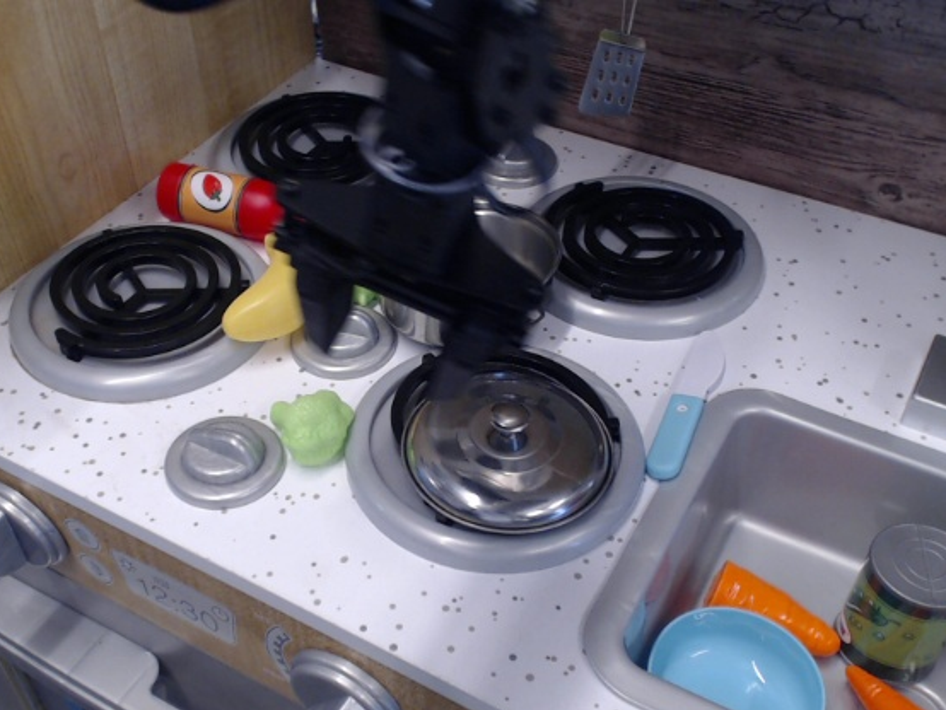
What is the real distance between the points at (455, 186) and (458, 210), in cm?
2.8
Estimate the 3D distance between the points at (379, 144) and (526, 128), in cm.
4.5
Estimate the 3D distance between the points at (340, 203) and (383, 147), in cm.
5.0
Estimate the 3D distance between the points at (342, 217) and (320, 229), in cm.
1.3
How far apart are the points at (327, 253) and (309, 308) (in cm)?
2.5
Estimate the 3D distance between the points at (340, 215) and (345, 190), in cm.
1.3
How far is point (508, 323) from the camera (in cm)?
36.8
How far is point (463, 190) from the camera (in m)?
0.32
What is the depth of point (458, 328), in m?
0.36
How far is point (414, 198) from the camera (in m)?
0.33
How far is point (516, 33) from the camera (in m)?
0.27
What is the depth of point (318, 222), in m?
0.36
